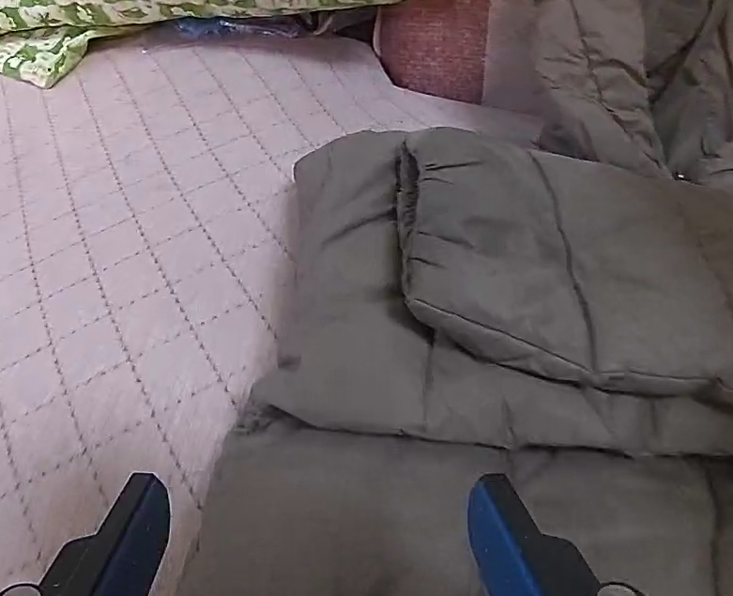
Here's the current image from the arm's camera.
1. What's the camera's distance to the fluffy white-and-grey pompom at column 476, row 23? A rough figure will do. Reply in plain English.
The camera can't see the fluffy white-and-grey pompom from here.
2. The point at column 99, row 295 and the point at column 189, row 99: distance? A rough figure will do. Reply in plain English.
The distance is about 212 millimetres.
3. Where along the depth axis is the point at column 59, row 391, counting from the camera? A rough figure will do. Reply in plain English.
It's 239 millimetres away.
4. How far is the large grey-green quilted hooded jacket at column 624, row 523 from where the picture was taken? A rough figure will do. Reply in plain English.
Somewhere near 185 millimetres.
